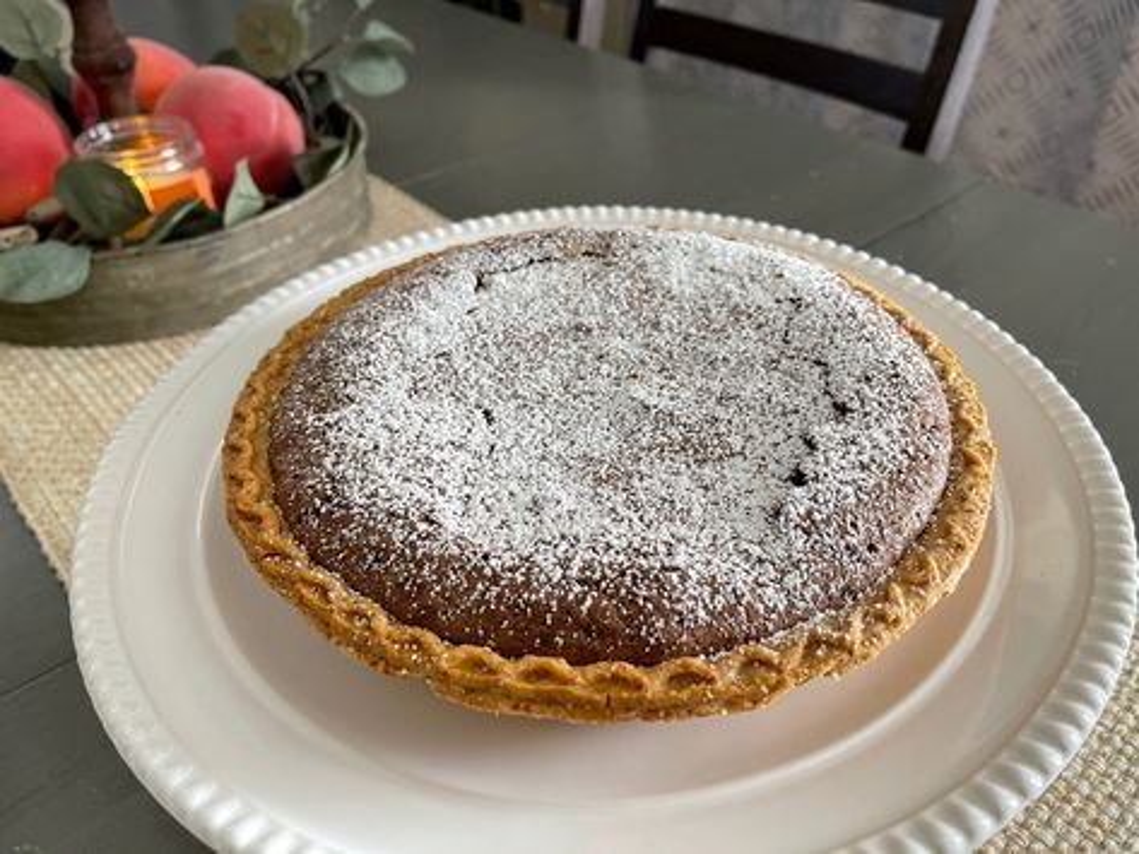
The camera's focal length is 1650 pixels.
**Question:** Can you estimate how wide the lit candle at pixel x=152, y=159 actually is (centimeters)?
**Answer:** About 6.9 centimeters across.

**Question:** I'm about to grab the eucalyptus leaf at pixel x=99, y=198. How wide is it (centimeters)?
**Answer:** Roughly 3.5 centimeters.

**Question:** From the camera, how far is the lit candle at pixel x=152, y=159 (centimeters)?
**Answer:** The camera is 88.1 centimeters from the lit candle at pixel x=152, y=159.

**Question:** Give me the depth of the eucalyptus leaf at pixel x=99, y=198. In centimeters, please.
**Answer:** Maybe 85.2 centimeters.

